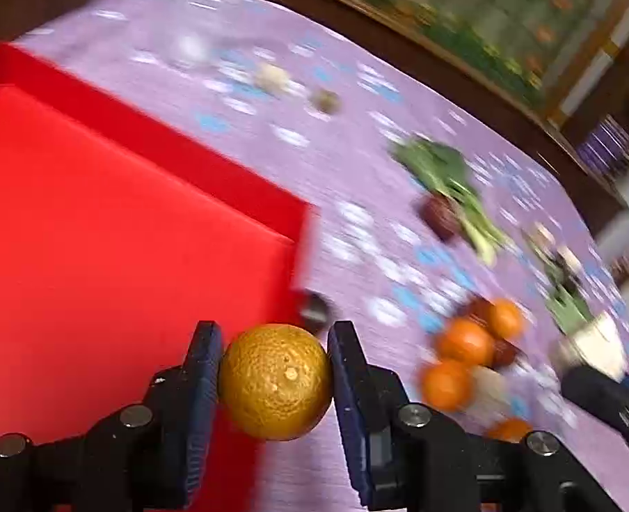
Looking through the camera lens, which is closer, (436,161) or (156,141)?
(156,141)

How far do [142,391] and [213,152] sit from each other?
0.145 m

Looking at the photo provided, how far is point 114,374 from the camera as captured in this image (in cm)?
16.8

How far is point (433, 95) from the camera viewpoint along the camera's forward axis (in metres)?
0.698

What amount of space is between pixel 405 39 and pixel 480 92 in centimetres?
34.8

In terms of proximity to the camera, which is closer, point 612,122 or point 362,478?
point 362,478

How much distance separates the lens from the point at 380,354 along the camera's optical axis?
0.262m

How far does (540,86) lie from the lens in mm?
1390

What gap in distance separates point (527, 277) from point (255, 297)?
340mm

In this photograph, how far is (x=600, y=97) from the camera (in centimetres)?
141.2

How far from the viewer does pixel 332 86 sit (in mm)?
506

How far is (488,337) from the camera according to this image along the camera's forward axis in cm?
27.3

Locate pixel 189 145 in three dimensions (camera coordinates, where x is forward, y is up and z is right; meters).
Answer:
(0.244, 0.066, -0.075)

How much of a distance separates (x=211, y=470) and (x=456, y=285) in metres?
0.262

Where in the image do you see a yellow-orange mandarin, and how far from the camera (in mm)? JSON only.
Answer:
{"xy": [275, 381], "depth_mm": 107}

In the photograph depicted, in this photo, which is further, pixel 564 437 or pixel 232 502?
pixel 564 437

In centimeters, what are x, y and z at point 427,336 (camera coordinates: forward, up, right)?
(29.6, -5.8, 8.1)

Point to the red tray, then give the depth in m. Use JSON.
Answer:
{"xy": [12, 254], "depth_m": 0.168}

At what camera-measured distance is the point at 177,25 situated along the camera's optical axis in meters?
0.415
